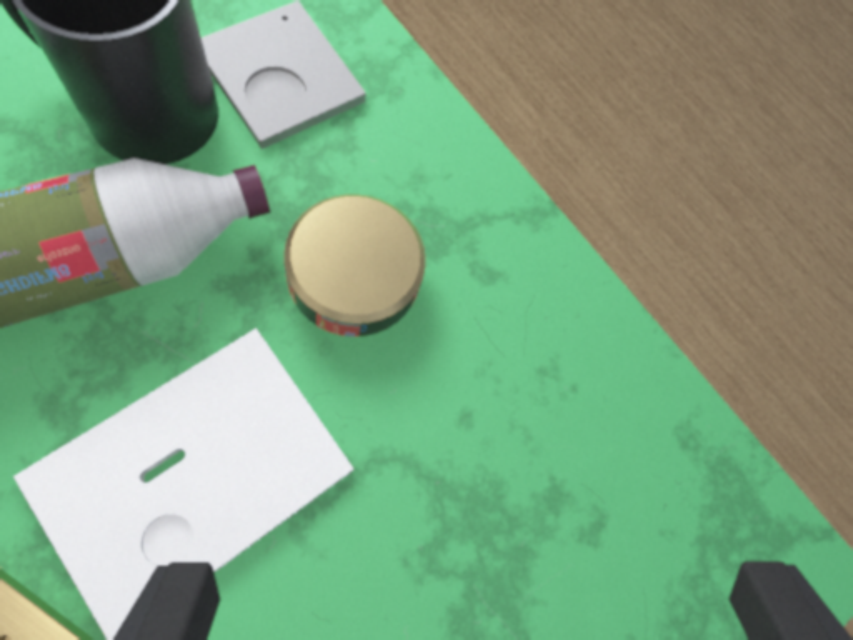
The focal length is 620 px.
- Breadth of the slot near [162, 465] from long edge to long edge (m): 0.007m
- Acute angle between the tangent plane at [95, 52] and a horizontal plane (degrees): 90 deg
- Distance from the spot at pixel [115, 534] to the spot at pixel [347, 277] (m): 0.184m
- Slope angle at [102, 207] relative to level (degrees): 9 deg
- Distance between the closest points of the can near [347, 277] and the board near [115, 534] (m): 0.028m
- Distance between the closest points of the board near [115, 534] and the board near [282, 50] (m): 0.131m
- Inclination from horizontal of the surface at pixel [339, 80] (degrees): 0 deg
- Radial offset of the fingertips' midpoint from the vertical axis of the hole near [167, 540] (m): 0.114m
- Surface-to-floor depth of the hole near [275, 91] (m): 0.004m
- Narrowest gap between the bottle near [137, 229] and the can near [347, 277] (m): 0.016m
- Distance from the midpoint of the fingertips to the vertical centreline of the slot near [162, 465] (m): 0.129m
